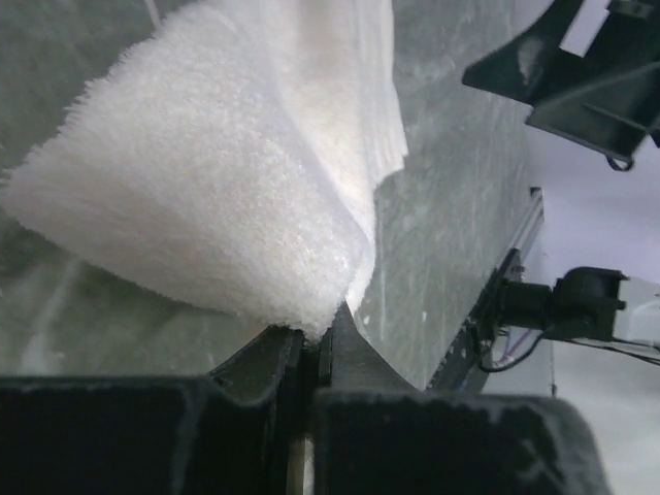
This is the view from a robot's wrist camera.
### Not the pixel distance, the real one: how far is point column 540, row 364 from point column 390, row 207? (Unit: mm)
roughly 694 millimeters

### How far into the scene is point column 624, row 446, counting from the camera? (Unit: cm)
roughly 117.3 centimeters

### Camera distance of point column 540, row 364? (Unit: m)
roughly 0.891 meters

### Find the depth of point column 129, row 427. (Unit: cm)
roughly 3.2 centimeters

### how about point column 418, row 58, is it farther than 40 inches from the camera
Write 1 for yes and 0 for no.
0

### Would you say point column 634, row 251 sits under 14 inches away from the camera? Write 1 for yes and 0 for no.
0

